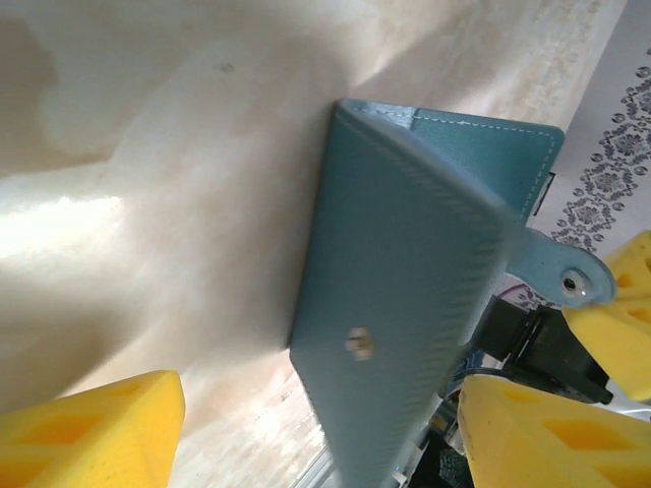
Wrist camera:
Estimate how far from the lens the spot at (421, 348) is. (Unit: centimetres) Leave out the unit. 9.7
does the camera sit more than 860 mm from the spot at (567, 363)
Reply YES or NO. NO.
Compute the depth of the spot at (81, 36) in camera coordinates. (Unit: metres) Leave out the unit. 0.062
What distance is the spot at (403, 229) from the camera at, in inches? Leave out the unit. 3.8
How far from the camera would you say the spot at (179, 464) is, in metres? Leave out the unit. 0.144
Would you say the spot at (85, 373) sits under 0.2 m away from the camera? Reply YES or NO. YES.
